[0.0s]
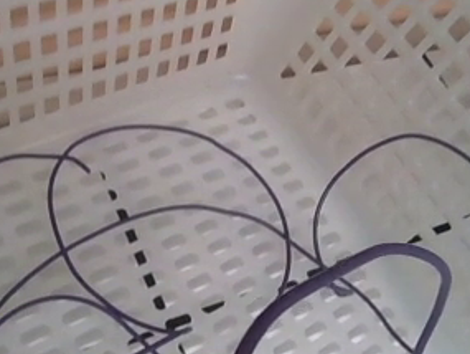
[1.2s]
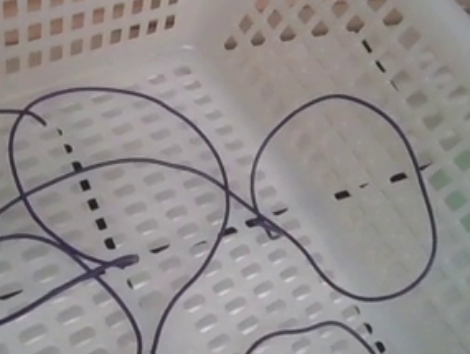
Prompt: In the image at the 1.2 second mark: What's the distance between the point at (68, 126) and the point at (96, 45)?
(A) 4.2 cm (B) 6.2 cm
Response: A

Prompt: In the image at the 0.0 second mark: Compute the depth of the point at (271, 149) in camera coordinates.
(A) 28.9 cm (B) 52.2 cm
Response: A

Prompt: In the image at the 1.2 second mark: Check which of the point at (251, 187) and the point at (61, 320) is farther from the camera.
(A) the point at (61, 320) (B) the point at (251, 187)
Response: B

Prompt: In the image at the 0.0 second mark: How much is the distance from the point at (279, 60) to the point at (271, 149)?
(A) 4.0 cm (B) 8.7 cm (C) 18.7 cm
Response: A

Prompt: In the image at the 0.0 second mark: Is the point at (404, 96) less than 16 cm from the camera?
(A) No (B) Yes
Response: A

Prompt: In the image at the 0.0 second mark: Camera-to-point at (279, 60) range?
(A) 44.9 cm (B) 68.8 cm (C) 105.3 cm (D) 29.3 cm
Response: D

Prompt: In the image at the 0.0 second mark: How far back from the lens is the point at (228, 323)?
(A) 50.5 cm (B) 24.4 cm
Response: B

